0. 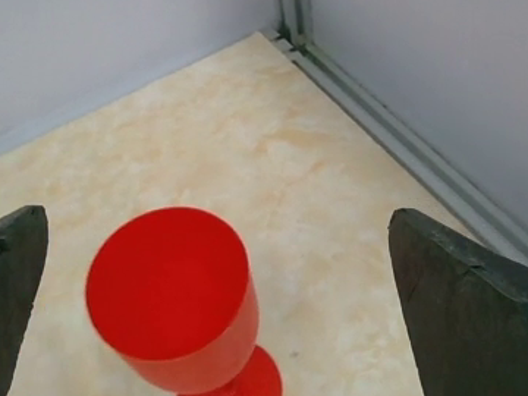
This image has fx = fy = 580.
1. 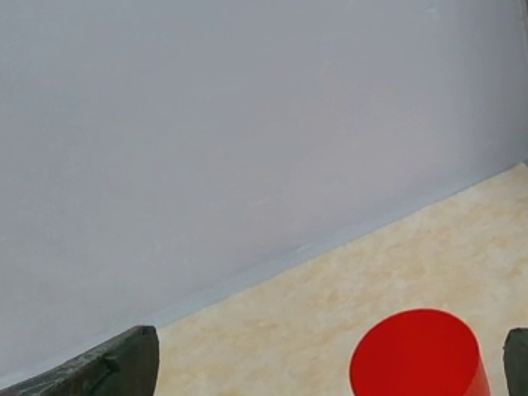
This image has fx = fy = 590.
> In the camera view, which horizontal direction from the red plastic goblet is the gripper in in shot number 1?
left
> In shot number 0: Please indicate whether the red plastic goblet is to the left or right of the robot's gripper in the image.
left
